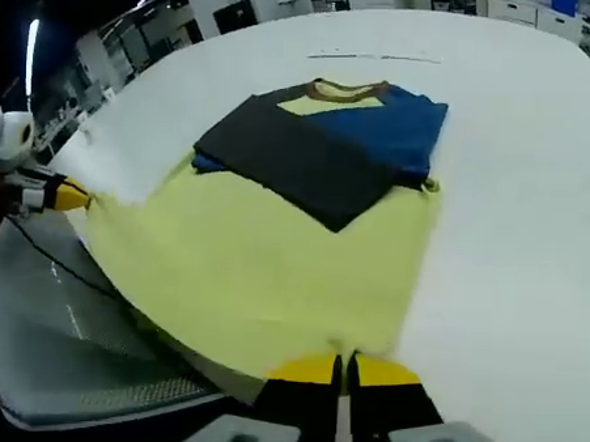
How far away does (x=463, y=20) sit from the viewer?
586mm

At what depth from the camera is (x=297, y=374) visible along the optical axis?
0.090 meters

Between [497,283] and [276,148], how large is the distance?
10.79 inches

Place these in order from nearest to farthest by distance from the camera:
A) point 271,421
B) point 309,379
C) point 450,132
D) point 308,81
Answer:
point 271,421 → point 309,379 → point 450,132 → point 308,81

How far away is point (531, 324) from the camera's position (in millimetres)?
129

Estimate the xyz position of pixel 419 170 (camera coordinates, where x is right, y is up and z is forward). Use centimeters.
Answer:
(11.2, 4.7, 23.1)

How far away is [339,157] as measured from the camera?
0.932 ft

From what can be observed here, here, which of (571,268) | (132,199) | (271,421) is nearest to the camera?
(271,421)

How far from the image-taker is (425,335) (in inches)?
6.19

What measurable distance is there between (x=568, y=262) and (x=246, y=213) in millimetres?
302

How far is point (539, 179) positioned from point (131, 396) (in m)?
0.398

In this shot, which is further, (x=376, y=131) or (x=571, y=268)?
(x=376, y=131)

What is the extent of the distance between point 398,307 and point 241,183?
0.214 m

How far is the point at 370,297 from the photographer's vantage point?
185 millimetres

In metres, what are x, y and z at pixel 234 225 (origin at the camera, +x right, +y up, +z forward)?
(-0.060, -0.004, 0.269)

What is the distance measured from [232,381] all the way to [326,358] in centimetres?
11.7

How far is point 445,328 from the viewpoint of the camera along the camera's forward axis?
155 mm

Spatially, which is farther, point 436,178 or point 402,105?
point 402,105

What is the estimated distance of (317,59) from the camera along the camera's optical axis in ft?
1.718

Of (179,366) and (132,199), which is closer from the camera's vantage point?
(179,366)

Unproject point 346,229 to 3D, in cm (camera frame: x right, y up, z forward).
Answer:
(4.3, -0.7, 22.8)

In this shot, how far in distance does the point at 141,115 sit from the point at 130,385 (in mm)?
758

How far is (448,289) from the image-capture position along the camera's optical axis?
17.0 centimetres
